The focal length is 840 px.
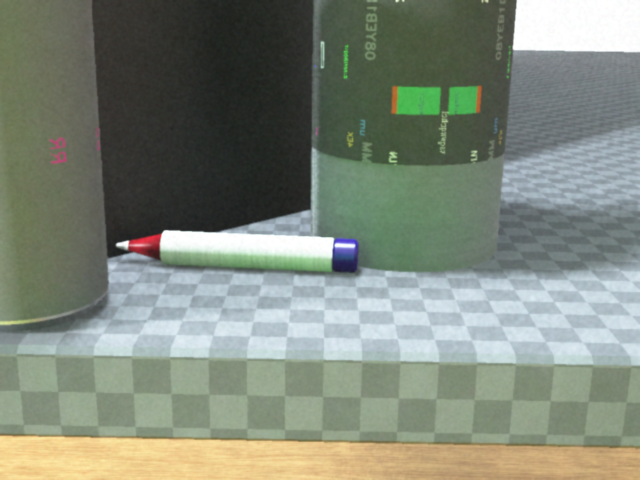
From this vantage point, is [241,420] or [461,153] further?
[461,153]

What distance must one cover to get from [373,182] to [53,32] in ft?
0.401

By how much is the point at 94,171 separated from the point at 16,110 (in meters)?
0.033

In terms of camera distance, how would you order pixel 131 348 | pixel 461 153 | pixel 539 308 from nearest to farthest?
pixel 131 348
pixel 539 308
pixel 461 153

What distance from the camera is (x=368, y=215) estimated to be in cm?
30.5

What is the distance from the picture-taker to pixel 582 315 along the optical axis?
270mm

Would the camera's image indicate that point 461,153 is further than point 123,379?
Yes

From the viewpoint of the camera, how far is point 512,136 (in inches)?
23.08

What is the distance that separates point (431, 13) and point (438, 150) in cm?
4.7

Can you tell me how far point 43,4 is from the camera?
0.227m

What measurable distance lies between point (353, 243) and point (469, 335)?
64mm

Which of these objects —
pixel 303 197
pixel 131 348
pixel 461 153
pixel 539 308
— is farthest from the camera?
pixel 303 197

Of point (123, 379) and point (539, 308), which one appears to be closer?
point (123, 379)

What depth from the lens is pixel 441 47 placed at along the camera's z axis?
0.933ft

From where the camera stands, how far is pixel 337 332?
25.4cm

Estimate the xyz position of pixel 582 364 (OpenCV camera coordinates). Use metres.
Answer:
(0.075, 0.036, 0.240)

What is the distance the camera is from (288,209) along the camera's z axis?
38.0cm

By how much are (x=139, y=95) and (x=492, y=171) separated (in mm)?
134

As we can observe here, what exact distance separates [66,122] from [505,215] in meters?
0.216

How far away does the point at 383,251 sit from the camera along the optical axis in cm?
30.7

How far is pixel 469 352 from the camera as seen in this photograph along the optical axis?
24.2 cm

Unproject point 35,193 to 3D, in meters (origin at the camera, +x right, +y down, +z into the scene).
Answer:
(-0.081, -0.013, 0.238)

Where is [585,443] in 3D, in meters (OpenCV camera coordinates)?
(0.079, 0.060, 0.248)
